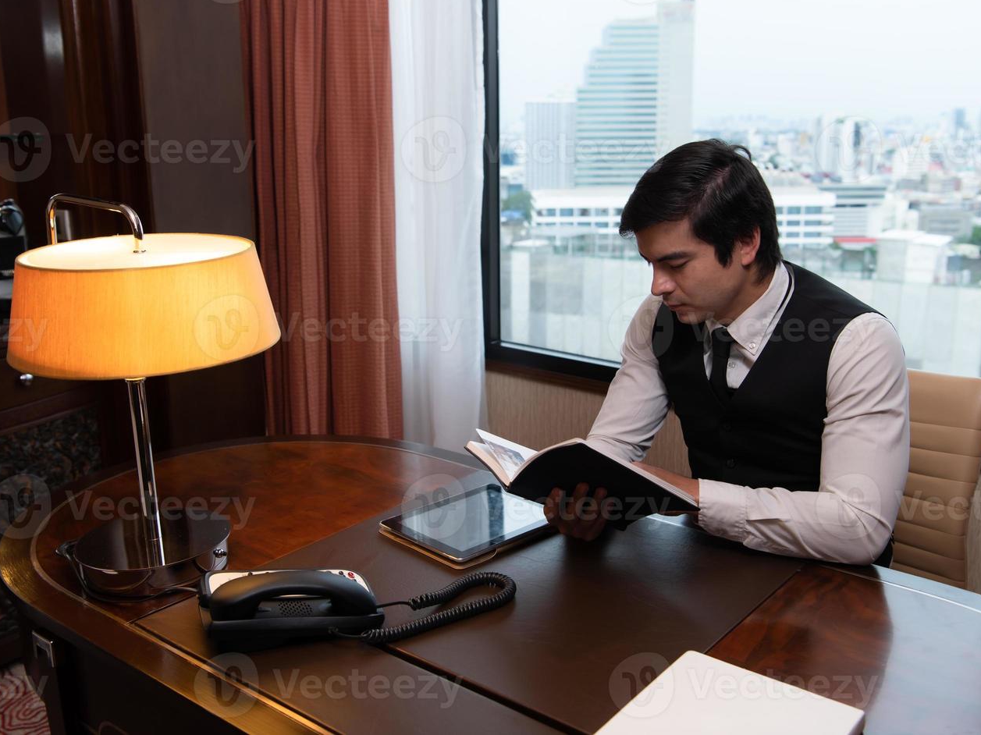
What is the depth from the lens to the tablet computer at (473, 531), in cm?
150.7
